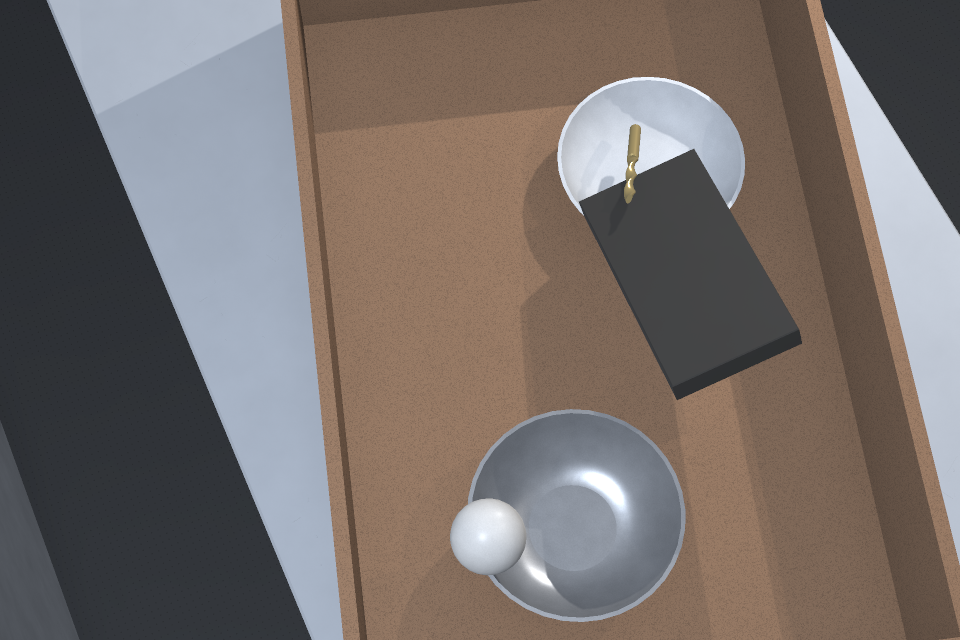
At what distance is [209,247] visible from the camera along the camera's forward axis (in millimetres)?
1237

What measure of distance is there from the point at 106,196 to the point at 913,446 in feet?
4.581

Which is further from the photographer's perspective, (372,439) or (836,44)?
(836,44)

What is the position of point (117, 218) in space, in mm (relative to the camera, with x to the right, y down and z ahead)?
(-494, -138, 2160)

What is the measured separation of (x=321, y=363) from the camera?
1.074m

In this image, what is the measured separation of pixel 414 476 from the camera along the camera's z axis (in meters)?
1.166

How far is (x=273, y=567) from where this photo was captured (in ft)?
6.503

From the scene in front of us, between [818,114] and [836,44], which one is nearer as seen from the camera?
[818,114]

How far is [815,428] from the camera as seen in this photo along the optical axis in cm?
118.3

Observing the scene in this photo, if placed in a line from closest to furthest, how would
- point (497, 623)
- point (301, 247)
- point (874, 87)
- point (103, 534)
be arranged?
point (497, 623) → point (301, 247) → point (103, 534) → point (874, 87)

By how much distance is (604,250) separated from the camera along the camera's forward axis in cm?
116.7

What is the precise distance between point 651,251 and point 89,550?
109.0 centimetres

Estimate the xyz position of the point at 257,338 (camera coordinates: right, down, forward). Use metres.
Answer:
(-0.170, 0.014, 1.209)

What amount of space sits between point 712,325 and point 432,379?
22.0 centimetres

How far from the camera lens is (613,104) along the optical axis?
126.5 centimetres

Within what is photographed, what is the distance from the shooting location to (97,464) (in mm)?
2030

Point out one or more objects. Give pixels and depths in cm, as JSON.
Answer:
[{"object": "bowl", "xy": [584, 513], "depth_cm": 115.3}]

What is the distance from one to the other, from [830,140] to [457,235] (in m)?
0.293
